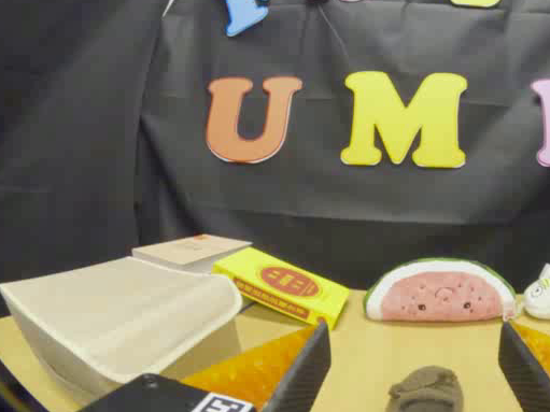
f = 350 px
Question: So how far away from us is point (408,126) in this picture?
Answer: I'd say 89.6 cm.

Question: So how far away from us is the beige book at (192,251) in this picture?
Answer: I'd say 80.9 cm.

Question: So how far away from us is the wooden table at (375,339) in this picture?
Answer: I'd say 58.0 cm.

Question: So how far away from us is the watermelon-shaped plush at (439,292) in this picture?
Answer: I'd say 59.2 cm.

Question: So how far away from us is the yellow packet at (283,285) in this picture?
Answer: I'd say 69.6 cm.

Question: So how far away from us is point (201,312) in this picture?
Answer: I'd say 40.5 cm.

